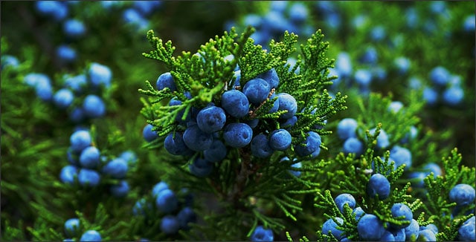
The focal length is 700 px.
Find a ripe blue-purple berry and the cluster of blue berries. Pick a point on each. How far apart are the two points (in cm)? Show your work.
Ripe blue-purple berry: pixel (211, 119), depth ≈ 18.5 cm
Cluster of blue berries: pixel (233, 123), depth ≈ 19.2 cm
Difference in the image plane ≈ 0.6 cm
Depth difference = 19.2 - 18.5 = 0.7 cm
Distance = √(difference in the image plane² + depth difference²) = √(0.6² + 0.7²) = 0.9 cm
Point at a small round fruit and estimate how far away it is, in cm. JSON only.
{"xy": [237, 134], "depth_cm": 18.9}
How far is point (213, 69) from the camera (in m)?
0.190
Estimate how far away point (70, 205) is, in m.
0.255
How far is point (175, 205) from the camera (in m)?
0.237
